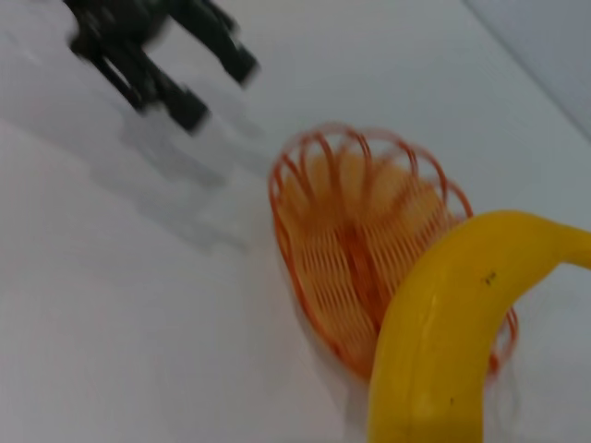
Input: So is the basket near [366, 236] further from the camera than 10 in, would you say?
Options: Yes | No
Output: Yes
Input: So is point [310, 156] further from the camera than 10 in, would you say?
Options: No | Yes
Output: Yes
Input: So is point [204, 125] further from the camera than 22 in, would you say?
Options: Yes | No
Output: No
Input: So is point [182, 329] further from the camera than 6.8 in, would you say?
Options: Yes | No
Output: Yes
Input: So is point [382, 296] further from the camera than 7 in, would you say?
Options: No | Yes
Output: Yes
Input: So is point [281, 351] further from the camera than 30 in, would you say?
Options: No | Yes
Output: No
